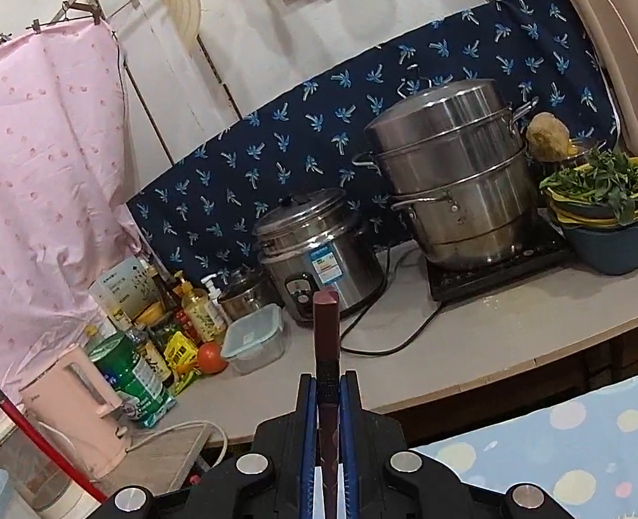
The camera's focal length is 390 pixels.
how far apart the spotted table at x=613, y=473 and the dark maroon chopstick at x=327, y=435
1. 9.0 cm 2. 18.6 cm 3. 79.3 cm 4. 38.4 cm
4. 38.4 cm
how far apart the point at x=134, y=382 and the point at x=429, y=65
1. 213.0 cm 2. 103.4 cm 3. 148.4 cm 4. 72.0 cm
2. 103.4 cm
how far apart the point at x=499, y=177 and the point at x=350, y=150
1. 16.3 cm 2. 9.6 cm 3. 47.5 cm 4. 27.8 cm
3. 47.5 cm
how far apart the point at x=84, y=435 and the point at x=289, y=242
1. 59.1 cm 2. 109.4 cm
1. 59.1 cm
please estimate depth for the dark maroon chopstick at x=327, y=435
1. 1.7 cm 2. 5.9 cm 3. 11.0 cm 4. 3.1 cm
3. 11.0 cm
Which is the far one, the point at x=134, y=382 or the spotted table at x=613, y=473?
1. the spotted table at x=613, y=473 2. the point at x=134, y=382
2. the point at x=134, y=382
